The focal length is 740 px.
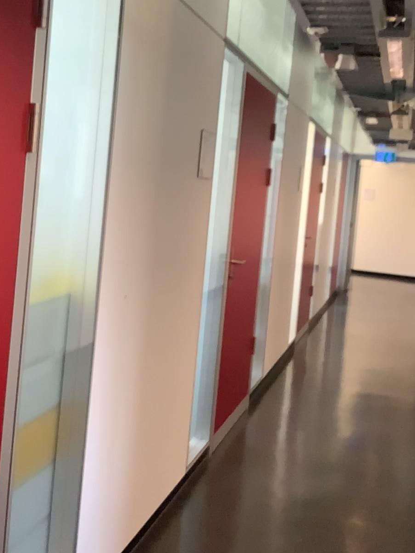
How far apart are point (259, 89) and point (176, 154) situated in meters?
1.47

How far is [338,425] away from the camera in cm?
476

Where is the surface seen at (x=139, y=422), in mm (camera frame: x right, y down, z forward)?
(-265, 561, 2897)

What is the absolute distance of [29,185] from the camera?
70.5 inches

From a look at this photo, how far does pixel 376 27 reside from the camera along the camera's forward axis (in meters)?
3.68

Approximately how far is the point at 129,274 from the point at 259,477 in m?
1.71

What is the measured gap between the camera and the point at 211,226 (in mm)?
3561

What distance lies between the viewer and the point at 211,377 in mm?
4033

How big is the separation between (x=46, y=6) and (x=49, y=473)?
1.42m

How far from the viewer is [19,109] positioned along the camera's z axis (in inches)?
67.0

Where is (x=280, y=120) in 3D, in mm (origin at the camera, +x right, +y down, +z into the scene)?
(485, -1041, 4852)

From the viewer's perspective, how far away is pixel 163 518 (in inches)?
129

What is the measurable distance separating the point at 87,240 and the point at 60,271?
0.13 metres

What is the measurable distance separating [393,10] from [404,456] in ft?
8.15

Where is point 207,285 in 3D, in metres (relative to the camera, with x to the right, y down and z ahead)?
(0.00, 0.04, 3.64)

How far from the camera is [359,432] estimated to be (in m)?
4.68

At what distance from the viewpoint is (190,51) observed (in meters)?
2.94
